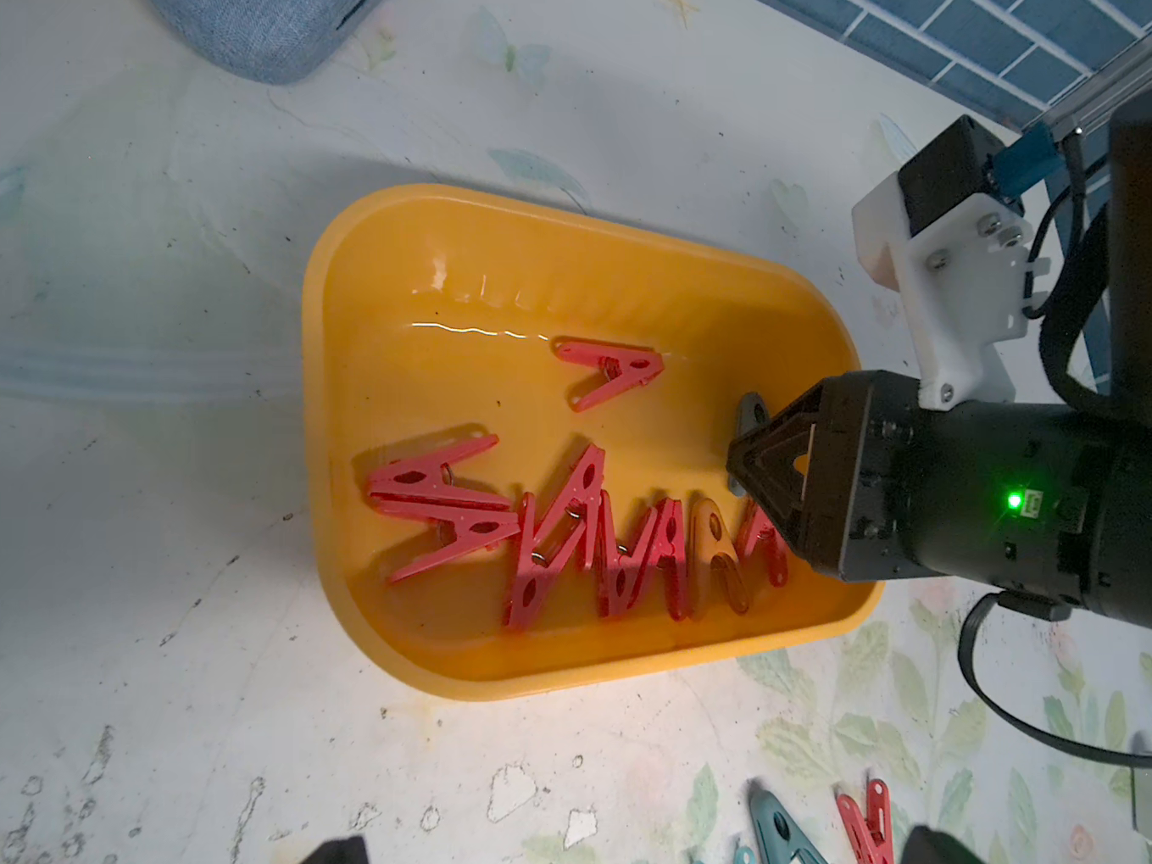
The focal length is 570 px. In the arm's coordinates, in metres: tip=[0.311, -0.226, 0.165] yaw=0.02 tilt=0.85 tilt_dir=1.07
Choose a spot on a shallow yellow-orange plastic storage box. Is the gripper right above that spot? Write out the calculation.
Shallow yellow-orange plastic storage box: at (451, 278)
Spot straight below the gripper: (442, 740)
Offset right in the image ≈ -0.016 m
Offset up in the image ≈ 0.174 m
Image right, in the arm's axes = (cos(yaw), sin(yaw)) = (cos(0.02), sin(0.02)) = (1.000, 0.020)
Image up, in the arm's axes = (-sin(yaw), cos(yaw)) = (-0.020, 1.000)
Move = offset right × image right + offset up × image up = -0.016 × (1.000, 0.020) + 0.174 × (-0.020, 1.000) = (-0.019, 0.174) m
Goal = tip + move = (0.311, -0.226) + (-0.019, 0.174) = (0.292, -0.052) m
Length of the move = √((-0.019)² + 0.174²) = 0.175 m
Lined up (within 0.02 m)? 0.175 ≥ 0.02, so no
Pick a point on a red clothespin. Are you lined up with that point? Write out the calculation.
Red clothespin: at (869, 833)
Spot straight below the gripper: (442, 740)
Offset right in the image ≈ 0.228 m
Offset up in the image ≈ -0.056 m
Image right, in the arm's axes = (cos(yaw), sin(yaw)) = (cos(0.02), sin(0.02)) = (1.000, 0.020)
Image up, in the arm's axes = (-sin(yaw), cos(yaw)) = (-0.020, 1.000)
Move = offset right × image right + offset up × image up = 0.228 × (1.000, 0.020) + (-0.056) × (-0.020, 1.000) = (0.229, -0.051) m
Goal = tip + move = (0.311, -0.226) + (0.229, -0.051) = (0.540, -0.277) m
Length of the move = √(0.229² + (-0.051)²) = 0.235 m
Lined up (within 0.02 m)? 0.235 ≥ 0.02, so no
